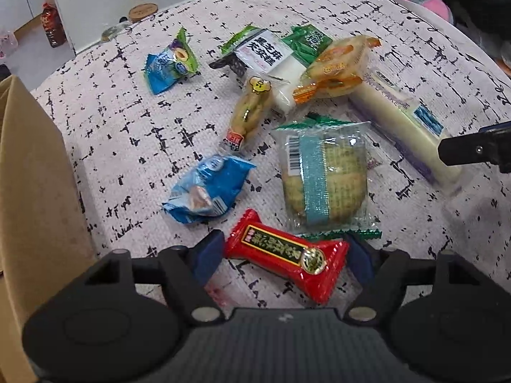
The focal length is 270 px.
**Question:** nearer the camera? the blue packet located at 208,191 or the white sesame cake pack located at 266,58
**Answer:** The blue packet.

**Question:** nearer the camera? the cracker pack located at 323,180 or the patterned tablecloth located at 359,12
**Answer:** The cracker pack.

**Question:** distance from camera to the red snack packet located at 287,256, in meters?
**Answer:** Roughly 0.14 meters from the viewpoint.

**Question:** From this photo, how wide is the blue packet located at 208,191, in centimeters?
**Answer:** Close to 3 centimeters.

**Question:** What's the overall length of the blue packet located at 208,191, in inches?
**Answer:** Maybe 2 inches.

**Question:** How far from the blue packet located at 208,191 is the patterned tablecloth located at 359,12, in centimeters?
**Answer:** approx 31 centimeters

